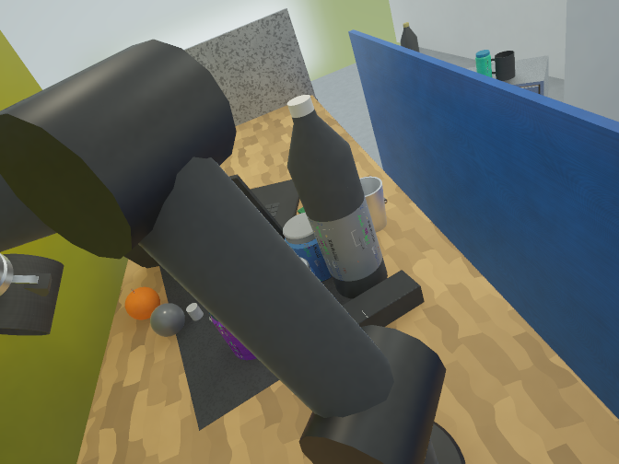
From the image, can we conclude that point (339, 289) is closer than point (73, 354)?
Yes

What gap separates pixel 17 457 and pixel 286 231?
61.2 centimetres

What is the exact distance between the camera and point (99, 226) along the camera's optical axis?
22.4 centimetres

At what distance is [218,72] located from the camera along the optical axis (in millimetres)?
1418

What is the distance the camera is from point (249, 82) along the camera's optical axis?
1457 mm

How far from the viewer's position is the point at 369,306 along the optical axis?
0.580 metres

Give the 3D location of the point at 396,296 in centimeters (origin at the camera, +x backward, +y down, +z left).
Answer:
(-57.7, 9.1, -12.2)

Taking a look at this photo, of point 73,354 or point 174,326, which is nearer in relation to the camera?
point 174,326

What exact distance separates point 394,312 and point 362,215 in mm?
144

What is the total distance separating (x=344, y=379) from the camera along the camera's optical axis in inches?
11.22

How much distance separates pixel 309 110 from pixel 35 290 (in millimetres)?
431

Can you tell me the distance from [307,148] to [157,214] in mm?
308

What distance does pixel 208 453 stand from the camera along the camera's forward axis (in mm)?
523

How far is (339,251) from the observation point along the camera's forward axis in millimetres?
592

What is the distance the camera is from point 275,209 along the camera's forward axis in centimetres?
92.3

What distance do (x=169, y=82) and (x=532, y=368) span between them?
0.478 m

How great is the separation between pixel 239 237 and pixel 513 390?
38.6cm

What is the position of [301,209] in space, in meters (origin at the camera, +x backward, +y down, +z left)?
(-0.863, -0.047, 0.016)

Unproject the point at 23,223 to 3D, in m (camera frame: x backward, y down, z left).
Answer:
(-0.273, -0.006, 0.187)

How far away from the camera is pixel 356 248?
1.934 feet
